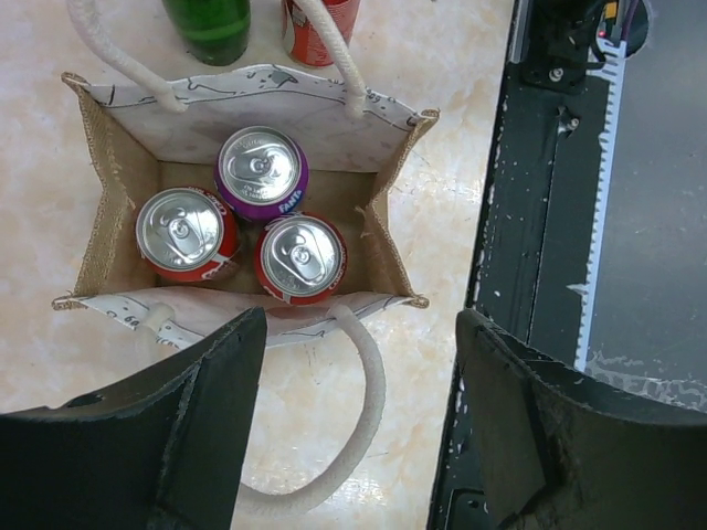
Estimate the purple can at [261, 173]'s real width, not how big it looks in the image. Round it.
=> Approx. 2 inches.
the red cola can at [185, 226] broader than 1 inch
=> Yes.
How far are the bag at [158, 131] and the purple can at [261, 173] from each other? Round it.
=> Approx. 3 inches.
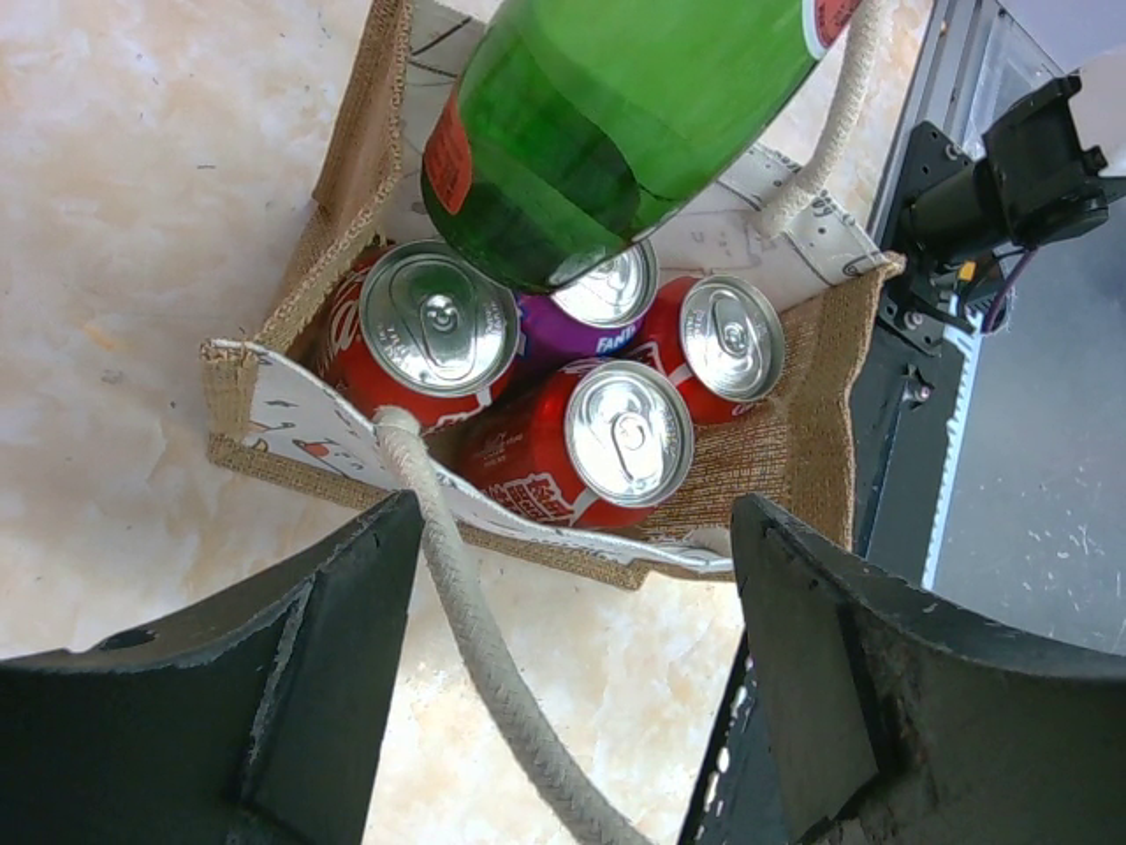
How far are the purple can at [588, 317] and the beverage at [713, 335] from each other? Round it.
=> Approx. 2 inches.
